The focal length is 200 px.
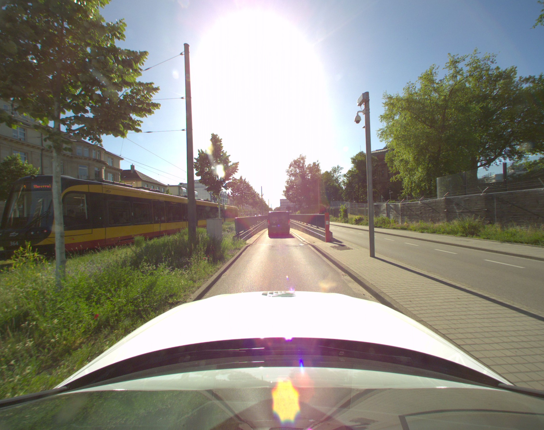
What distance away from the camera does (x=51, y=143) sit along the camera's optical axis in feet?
11.3

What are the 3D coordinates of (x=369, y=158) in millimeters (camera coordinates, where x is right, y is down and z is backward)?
(3036, -1753, -6592)

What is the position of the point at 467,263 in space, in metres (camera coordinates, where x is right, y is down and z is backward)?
(5.68, 1.44, -6.03)

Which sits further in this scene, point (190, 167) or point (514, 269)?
point (190, 167)

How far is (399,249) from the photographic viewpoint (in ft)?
28.1

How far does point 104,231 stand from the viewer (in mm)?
9497

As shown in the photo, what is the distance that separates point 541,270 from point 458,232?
23.4 ft

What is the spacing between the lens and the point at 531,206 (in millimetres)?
9095

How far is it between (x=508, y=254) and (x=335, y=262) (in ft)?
20.9

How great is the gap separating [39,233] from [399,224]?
21042 millimetres

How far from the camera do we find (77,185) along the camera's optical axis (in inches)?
331

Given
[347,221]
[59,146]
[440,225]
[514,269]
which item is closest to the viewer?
[59,146]

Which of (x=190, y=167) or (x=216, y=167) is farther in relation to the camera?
(x=216, y=167)

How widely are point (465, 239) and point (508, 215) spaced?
2.17 m

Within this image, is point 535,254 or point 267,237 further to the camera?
point 267,237

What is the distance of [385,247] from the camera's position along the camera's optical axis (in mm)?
9192

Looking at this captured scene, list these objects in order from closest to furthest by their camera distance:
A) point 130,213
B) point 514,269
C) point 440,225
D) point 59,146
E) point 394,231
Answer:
point 59,146
point 514,269
point 130,213
point 440,225
point 394,231

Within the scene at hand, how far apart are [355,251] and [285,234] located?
41.6 ft

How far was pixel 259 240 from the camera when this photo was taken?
1442 cm

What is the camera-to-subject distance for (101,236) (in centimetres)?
935

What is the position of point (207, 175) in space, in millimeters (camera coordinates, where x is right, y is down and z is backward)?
(-4397, -2431, -13093)

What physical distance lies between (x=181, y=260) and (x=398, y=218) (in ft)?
64.3

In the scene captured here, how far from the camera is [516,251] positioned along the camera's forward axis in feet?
23.8
